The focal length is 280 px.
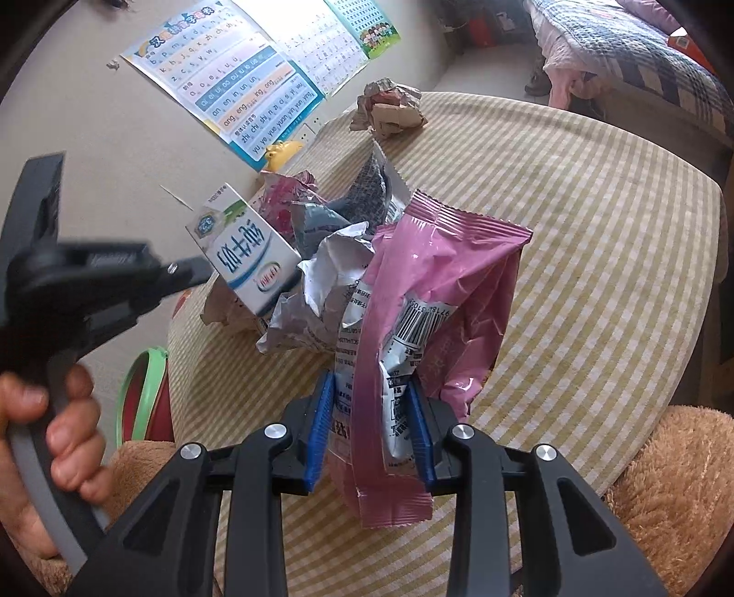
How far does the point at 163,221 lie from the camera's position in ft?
1.650

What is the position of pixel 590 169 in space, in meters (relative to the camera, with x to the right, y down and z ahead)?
(0.155, -0.098, 0.132)

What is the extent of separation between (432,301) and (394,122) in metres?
0.226

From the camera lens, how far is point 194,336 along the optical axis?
0.318 metres

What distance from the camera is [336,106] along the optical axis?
0.795 m

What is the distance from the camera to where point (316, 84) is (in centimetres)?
70.6

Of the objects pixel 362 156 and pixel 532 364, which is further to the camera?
pixel 362 156

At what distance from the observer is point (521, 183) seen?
0.160 metres

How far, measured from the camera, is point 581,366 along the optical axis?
0.100 metres

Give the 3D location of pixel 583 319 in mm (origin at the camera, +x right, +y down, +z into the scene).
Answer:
(105, 5, 108)

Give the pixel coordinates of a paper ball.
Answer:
(390, 109)

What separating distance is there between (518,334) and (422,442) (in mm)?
82

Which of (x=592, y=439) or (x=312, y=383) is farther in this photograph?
(x=312, y=383)

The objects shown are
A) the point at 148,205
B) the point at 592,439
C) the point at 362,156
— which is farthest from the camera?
the point at 148,205

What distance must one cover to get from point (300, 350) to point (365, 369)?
11.6 cm

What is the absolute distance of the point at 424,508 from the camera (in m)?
0.097

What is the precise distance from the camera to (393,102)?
224mm

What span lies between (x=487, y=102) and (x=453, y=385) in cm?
28.1

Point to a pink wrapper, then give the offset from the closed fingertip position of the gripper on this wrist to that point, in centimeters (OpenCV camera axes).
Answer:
[440, 285], offset (2.5, -4.6, -2.8)
